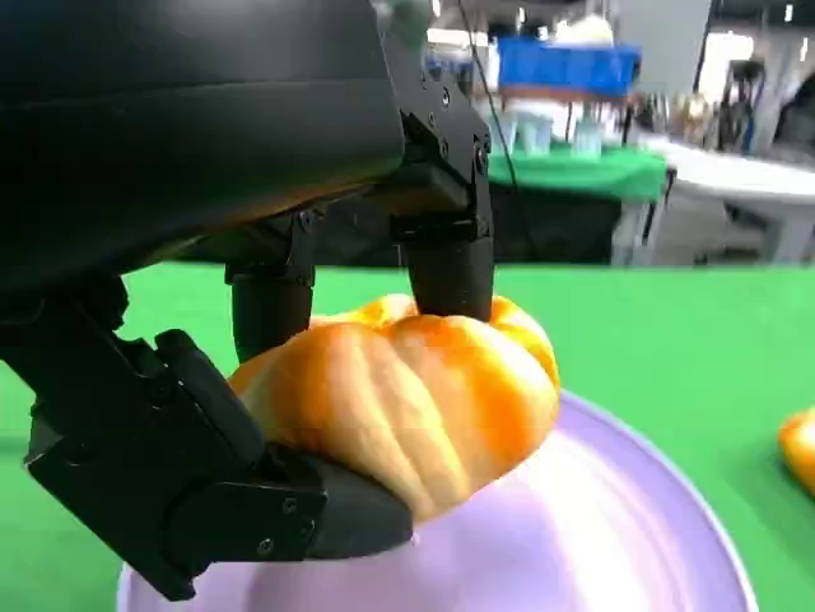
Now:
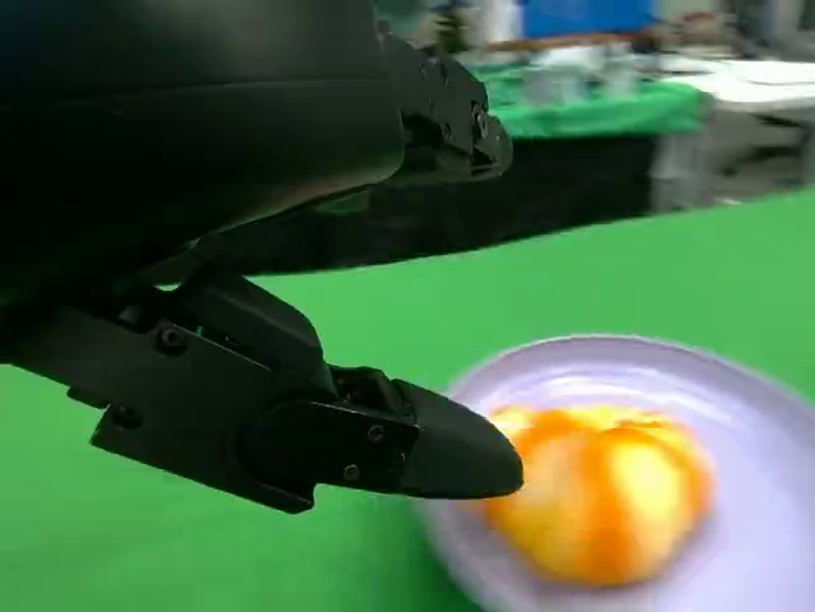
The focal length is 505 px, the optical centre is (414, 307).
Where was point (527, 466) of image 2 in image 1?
hidden
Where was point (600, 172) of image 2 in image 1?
[559, 228]
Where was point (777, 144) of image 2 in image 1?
[748, 246]
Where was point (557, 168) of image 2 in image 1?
[514, 217]
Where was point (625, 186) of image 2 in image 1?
[583, 247]
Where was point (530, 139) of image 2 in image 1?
[490, 182]
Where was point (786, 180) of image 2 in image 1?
hidden
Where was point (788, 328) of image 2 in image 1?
[706, 399]
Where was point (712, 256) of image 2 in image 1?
[643, 316]
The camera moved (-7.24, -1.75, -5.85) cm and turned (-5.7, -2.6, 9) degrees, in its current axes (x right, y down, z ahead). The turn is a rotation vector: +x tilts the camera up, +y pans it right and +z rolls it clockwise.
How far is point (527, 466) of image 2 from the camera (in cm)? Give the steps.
Match in image 1: hidden, so can't triangulate
Depth by eye ≈ 21.2 cm
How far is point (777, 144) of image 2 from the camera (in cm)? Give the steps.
Match in image 1: (748, 246)
Lens distortion: small
Corrected for the turn = (748, 246) rotated by (5.7, 2.6, -9) degrees = (771, 135)
Shift in y = 135 − 144 = -9 px, too small to triangulate
Depth by eye ≈ 264.7 cm
